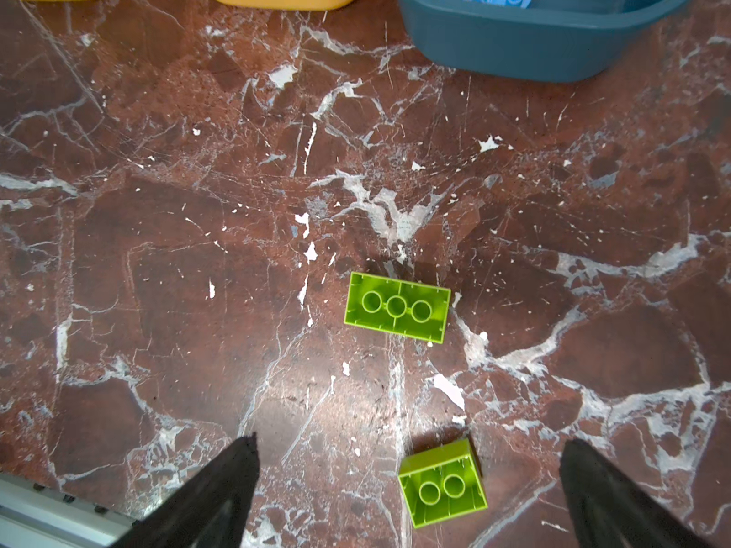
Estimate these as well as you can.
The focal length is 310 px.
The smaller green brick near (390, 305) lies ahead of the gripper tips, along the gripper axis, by 4.2 in.
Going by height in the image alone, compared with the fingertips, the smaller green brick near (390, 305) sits higher.
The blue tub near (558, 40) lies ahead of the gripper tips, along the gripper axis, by 4.8 in.
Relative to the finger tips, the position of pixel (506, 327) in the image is higher.
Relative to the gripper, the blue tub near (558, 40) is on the right.
